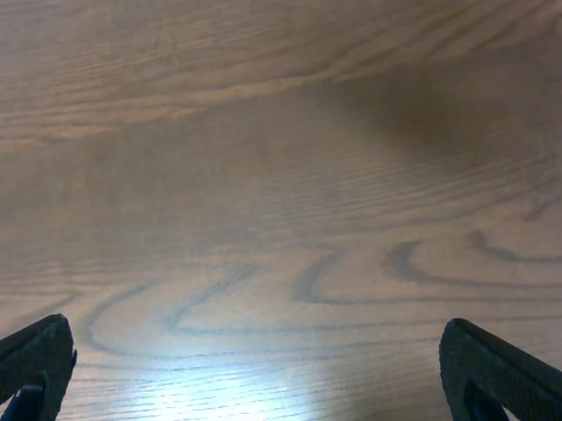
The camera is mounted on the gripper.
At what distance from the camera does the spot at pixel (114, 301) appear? Roughly 391mm.
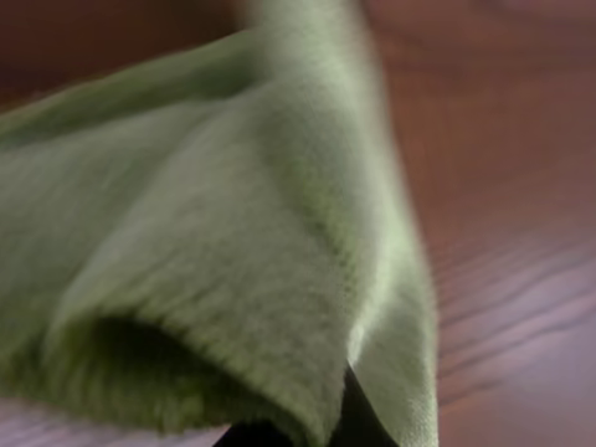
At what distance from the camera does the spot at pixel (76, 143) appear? Roughly 150mm.
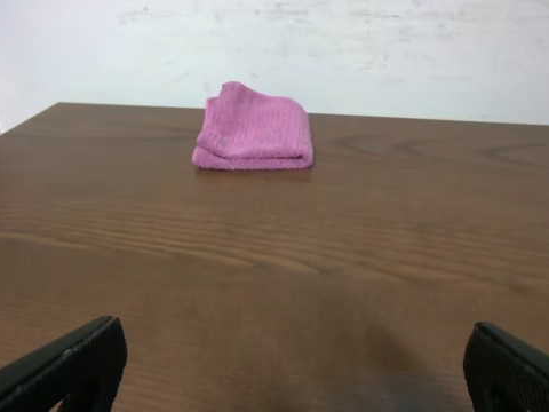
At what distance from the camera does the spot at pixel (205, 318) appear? Roughly 294mm.
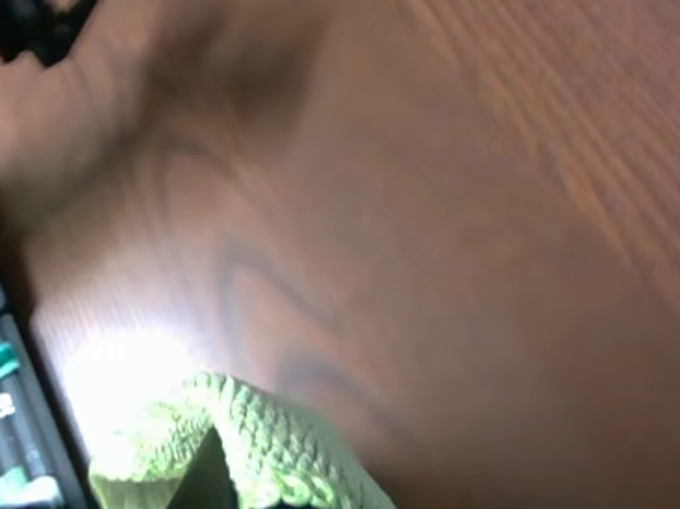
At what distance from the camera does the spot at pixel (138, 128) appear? Roughly 480mm.
